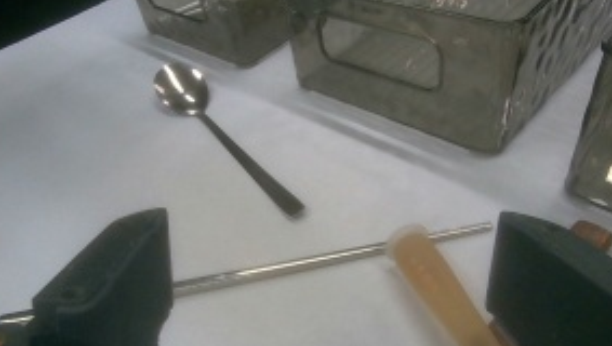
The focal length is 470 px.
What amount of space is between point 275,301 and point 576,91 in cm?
22.0

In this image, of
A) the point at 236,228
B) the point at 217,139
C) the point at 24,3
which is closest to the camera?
the point at 236,228

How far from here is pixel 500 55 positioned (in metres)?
0.220

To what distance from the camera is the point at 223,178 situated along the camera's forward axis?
28.0cm

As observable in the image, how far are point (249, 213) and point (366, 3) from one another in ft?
0.414

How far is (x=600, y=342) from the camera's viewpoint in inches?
2.77

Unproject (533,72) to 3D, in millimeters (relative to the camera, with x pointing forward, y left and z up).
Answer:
(244, -114, 50)

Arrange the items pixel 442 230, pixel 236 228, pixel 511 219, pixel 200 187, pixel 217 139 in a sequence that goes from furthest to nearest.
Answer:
pixel 217 139
pixel 200 187
pixel 236 228
pixel 442 230
pixel 511 219

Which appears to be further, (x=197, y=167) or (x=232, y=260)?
(x=197, y=167)

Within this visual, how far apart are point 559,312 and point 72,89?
40.7cm

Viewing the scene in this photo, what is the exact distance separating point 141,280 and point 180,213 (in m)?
0.189

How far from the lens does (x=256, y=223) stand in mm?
248

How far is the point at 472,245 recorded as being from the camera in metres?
0.218

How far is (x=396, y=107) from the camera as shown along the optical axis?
11.18 inches

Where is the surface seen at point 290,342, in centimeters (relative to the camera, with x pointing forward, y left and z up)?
(19.4, 0.7, -7.2)

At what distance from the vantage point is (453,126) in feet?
0.859

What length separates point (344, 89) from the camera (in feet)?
1.008

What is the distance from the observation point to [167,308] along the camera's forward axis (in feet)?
0.306

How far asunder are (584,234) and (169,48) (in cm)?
35.3

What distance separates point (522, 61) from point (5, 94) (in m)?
0.410

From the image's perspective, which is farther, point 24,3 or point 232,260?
point 24,3

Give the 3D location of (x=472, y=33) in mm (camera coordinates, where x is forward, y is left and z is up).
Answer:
(220, -75, 63)

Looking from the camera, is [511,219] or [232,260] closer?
[511,219]
